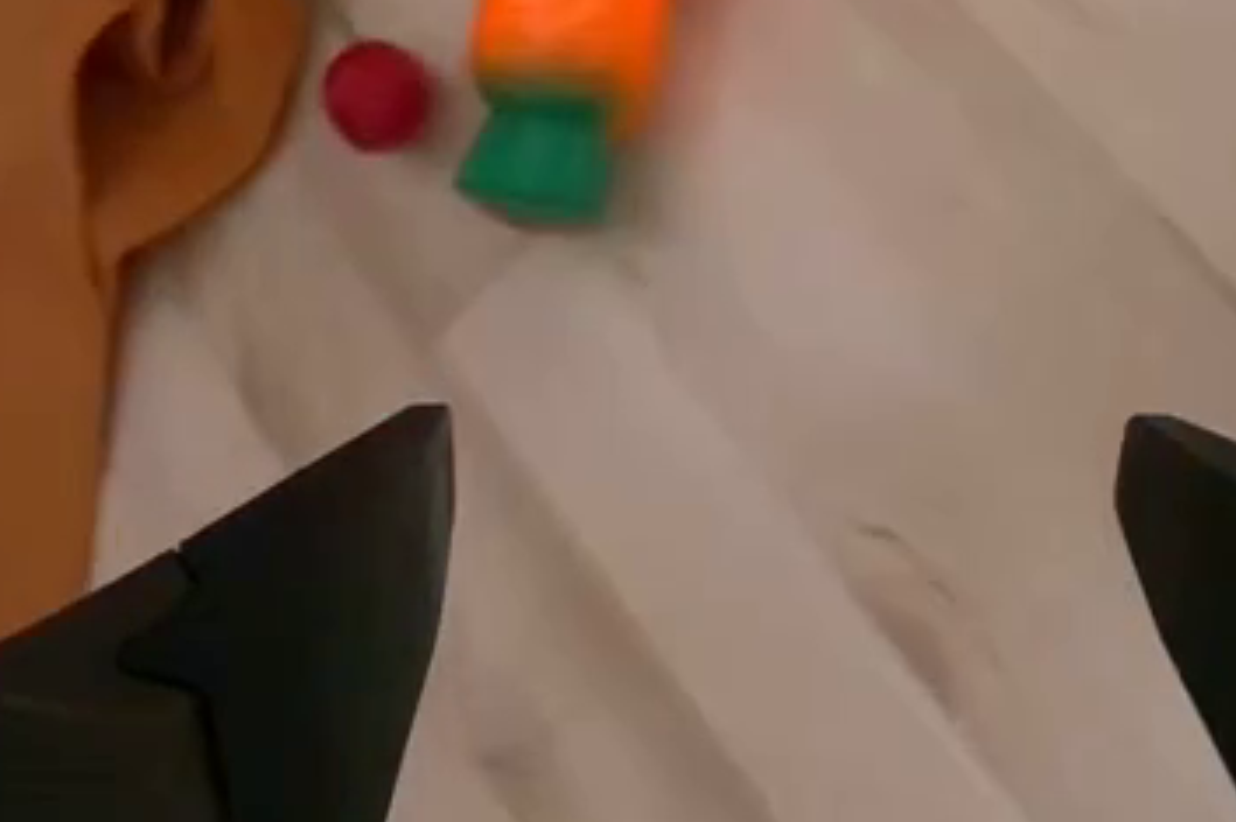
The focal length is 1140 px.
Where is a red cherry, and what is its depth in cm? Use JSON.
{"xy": [376, 78], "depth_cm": 24.7}
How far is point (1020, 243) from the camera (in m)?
0.219
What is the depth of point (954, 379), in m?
0.221
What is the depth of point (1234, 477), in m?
0.091
